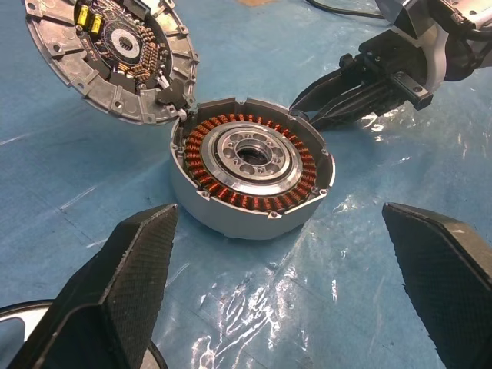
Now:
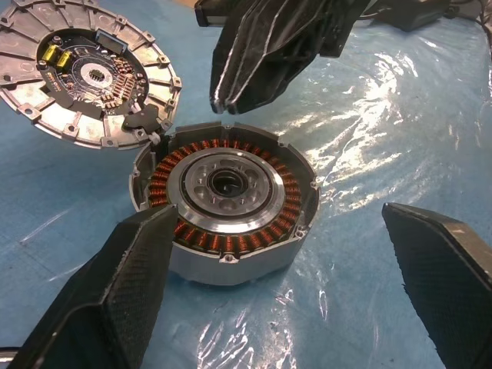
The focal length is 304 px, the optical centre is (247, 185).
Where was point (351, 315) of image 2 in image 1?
[358, 301]
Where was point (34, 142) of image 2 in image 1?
[69, 113]
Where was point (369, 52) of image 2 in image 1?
hidden
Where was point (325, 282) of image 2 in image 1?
[337, 270]
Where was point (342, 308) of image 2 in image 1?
[350, 294]
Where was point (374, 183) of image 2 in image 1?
[385, 183]
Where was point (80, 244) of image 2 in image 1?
[115, 215]
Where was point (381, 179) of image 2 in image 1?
[392, 180]
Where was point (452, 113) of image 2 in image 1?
[463, 122]
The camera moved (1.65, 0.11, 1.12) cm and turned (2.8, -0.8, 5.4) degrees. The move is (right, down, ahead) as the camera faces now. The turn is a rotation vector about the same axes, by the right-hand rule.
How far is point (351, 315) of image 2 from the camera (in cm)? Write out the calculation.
Same point in image 1: (358, 301)
Lens distortion: small
With the camera's turn undone = (358, 301) rotated by (-2.8, 0.8, -5.4) degrees = (376, 307)
Parallax in x = 376 - 351 = 25 px
Pixels from centre = 376 - 247 = 129 px
Depth = (focal length * move right - pixels from centre * move ahead) / parallax = (304 * 1.65 - 129 * 1.12) / 25 = (501.6 - 144.48) / 25 = 357.12 / 25 = 14.3 cm
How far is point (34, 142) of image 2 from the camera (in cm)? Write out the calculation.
Same point in image 1: (69, 113)
Lens distortion: small
With the camera's turn undone = (69, 113) rotated by (-2.8, 0.8, -5.4) degrees = (71, 146)
Parallax in x = 71 - 34 = 37 px
Pixels from centre = 71 - 247 = -176 px
Depth = (focal length * move right - pixels from centre * move ahead) / parallax = (304 * 1.65 - (-176) * 1.12) / 37 = (501.6 - (-197.12)) / 37 = 698.72 / 37 = 18.9 cm
